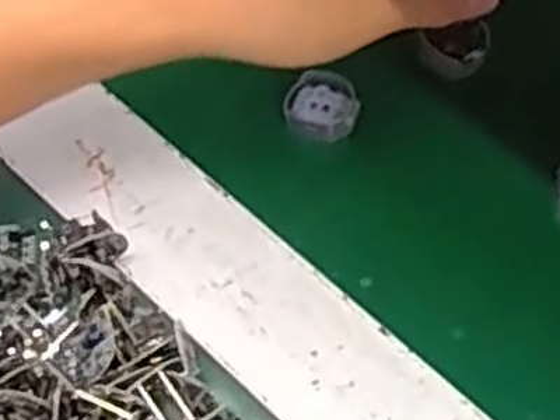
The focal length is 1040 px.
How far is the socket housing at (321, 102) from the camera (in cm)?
42.1
